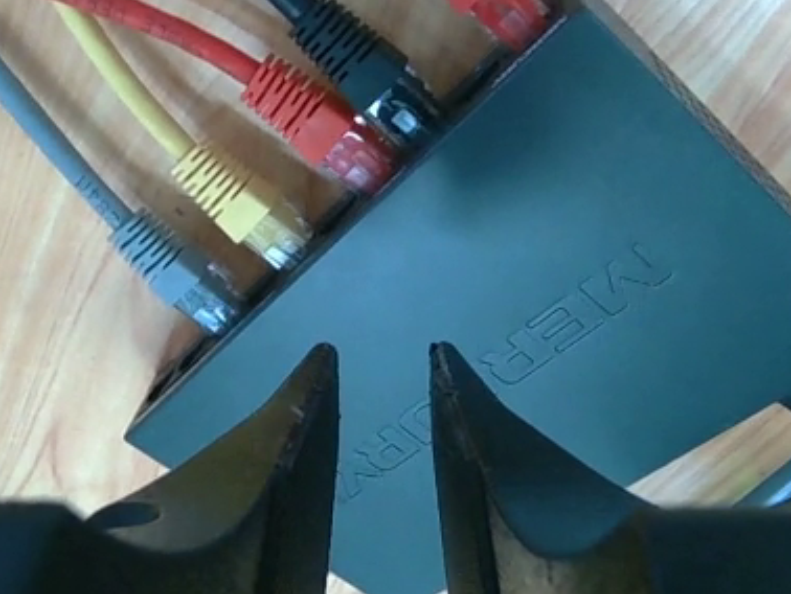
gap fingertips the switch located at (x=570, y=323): 4.9cm
